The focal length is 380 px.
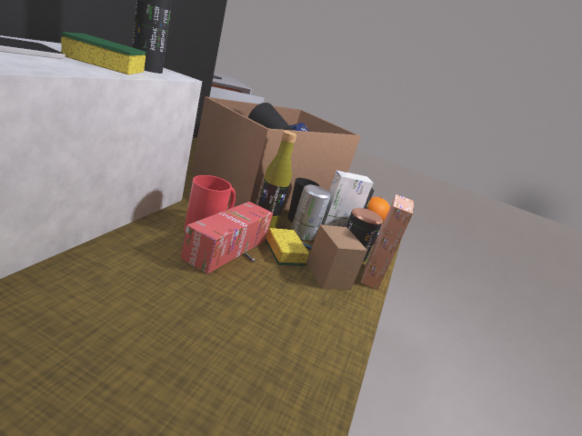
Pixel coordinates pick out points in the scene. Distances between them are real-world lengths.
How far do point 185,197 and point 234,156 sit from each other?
0.16 m

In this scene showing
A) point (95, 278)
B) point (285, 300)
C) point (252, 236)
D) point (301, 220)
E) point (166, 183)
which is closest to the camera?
point (95, 278)

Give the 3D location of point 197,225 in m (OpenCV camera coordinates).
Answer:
(-0.167, 0.014, 0.673)

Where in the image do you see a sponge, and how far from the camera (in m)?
[286,247], 0.773 m

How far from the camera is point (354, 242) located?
2.418 feet

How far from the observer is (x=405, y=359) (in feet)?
5.28

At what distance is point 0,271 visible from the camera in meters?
0.53

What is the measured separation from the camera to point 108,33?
0.90 metres

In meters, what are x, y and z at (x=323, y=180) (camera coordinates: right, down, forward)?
(0.094, -0.110, 1.093)

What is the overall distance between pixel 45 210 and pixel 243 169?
453mm

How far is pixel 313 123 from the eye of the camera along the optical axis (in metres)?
1.23

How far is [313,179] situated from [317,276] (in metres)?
0.38

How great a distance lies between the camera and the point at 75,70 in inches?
21.95

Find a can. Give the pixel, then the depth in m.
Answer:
(310, 212), 0.861 m

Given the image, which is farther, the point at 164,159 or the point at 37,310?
the point at 164,159

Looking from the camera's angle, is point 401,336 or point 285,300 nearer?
point 285,300

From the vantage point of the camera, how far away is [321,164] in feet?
3.45

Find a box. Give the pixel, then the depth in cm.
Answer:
(225, 236), 67.0 cm

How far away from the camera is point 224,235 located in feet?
2.19

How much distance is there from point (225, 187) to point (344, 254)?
0.28m
